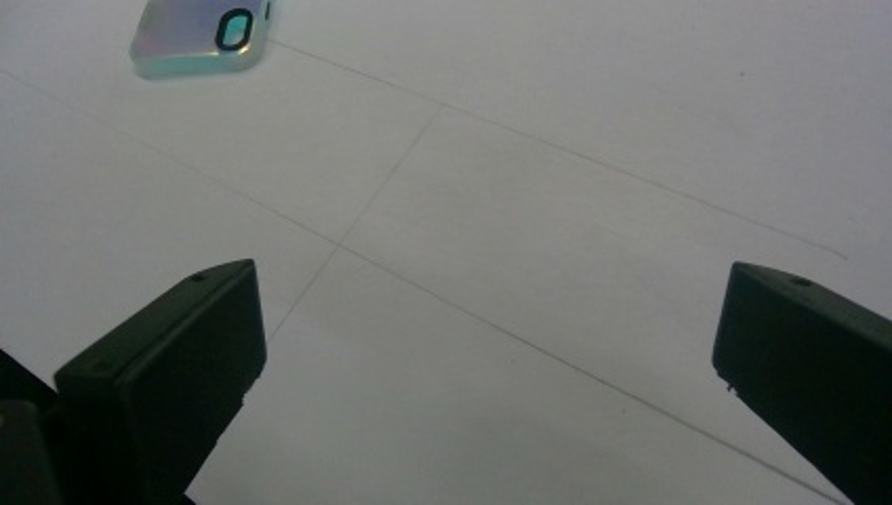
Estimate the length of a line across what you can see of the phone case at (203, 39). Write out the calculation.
True span ≈ 7.9 cm
Edges: (133, 39), (266, 39)
Span in the image = 266 - 133 = 133 px
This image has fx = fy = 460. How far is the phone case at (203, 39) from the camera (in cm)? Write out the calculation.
Depth = focal length × true span / span in the image = 460 × 7.9 / 133 = 27.3 cm
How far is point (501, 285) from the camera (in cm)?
19.1
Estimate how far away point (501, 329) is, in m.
0.183
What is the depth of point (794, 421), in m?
0.076
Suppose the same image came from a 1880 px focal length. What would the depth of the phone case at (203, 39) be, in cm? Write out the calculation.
Depth = focal length × true span / span in the image = 1880 × 7.9 / 133 = 111.7 cm
